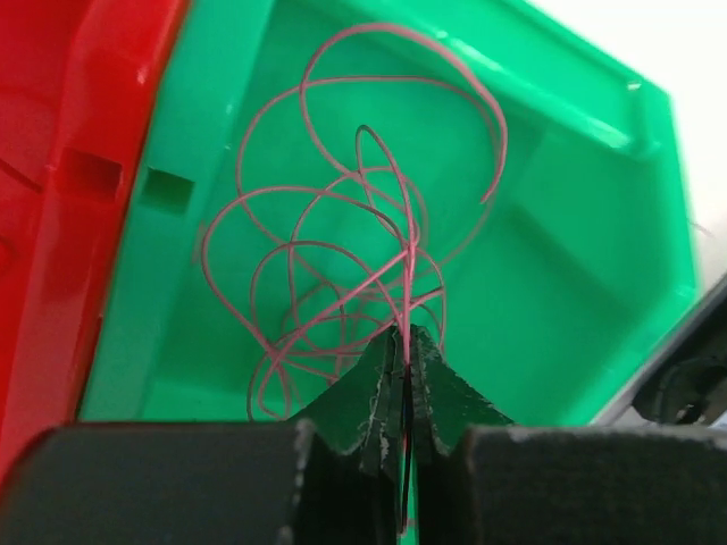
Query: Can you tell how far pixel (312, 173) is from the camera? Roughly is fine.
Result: about 0.16 meters
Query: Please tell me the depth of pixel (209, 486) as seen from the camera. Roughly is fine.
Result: about 0.03 meters
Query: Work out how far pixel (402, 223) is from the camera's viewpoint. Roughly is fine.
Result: about 0.17 meters
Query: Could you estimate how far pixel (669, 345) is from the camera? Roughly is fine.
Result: about 0.25 meters
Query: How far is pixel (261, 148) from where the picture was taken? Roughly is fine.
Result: about 0.15 meters
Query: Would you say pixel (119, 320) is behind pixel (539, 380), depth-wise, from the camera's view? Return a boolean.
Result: false
